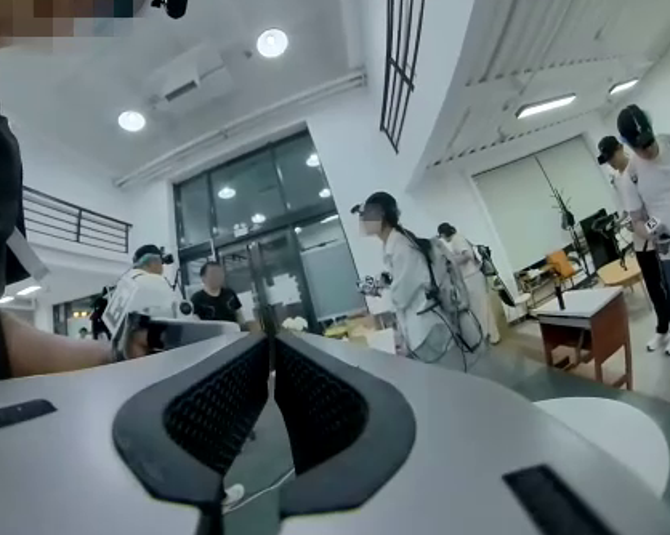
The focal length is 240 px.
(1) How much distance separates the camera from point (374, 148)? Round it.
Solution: 14 ft
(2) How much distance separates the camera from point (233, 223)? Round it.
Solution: 15 ft
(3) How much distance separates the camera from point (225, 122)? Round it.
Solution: 13 ft
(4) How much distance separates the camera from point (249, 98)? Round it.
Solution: 12 ft
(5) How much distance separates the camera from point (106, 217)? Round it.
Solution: 11 ft
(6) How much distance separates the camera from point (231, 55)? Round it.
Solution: 9 ft
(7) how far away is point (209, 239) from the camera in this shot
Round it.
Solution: 15 ft
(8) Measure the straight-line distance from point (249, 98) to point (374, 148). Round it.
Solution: 9 ft
